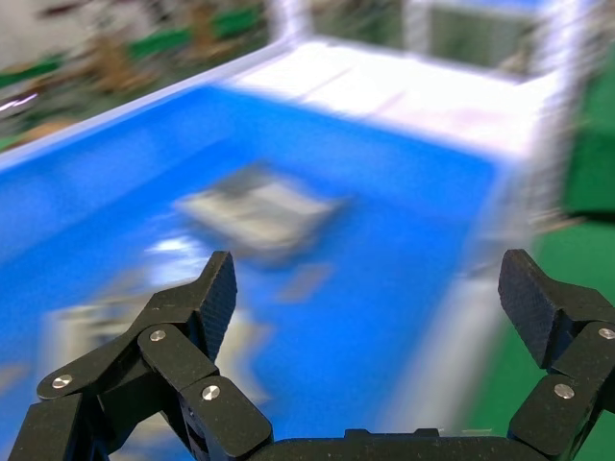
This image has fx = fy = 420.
Between the surface at (87, 150) and the surface at (218, 160), the one that comes first in depth is the surface at (87, 150).
The vector from the surface at (218, 160) to the surface at (460, 378) has a length of 32.3 cm.
In the real scene, the surface at (87, 150) and the surface at (367, 57) are separated by 50.9 cm, point to point.
Of the pair the surface at (460, 378) and the surface at (367, 57), the one farther out is the surface at (367, 57).
In this photo, of the surface at (194, 25) and the surface at (241, 76), the one closer to the camera is the surface at (241, 76).
Measured from the camera, the surface at (526, 117) is 52.3 cm away.
